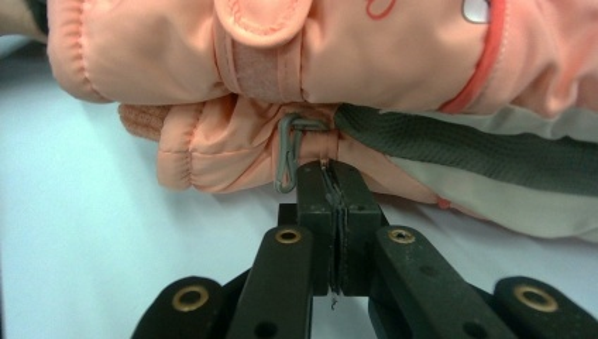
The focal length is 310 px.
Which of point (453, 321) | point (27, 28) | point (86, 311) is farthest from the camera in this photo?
point (27, 28)

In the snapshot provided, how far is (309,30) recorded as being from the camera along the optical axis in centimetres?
8.3

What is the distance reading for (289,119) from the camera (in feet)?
0.383

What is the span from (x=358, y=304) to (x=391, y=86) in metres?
0.064

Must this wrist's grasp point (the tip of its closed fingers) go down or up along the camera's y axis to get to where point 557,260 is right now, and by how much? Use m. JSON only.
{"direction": "down", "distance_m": 0.025}

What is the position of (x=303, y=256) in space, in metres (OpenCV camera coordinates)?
(0.001, 0.018, 0.063)

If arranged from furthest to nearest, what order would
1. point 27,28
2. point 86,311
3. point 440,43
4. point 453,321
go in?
1. point 27,28
2. point 86,311
3. point 440,43
4. point 453,321

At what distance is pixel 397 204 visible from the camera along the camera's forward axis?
11.4 centimetres

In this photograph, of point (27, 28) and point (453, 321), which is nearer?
point (453, 321)

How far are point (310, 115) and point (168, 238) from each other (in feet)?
0.271

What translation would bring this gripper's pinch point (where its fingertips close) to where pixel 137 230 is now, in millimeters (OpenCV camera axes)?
(-82, 21, 26)

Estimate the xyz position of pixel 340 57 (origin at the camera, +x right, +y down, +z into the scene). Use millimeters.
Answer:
(11, -30, 83)

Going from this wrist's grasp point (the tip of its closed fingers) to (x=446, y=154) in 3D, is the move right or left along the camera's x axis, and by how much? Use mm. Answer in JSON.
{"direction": "right", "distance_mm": 37}

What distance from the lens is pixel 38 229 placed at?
0.144 meters

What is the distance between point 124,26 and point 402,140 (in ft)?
0.287

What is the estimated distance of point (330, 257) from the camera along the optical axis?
3.13 inches

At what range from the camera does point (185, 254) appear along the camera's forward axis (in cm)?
12.9

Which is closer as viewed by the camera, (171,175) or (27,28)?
(171,175)

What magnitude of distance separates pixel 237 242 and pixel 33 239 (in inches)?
3.90

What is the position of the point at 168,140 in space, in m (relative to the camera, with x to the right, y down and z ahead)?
(-0.039, -0.009, 0.092)

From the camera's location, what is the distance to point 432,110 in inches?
3.69

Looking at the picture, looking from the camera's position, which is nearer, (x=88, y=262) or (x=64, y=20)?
(x=64, y=20)

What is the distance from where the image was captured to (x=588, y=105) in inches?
3.49

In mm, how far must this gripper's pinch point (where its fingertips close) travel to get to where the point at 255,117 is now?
36

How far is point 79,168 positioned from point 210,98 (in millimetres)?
106

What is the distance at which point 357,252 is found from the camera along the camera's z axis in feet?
0.251

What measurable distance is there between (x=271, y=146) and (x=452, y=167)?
0.061 m
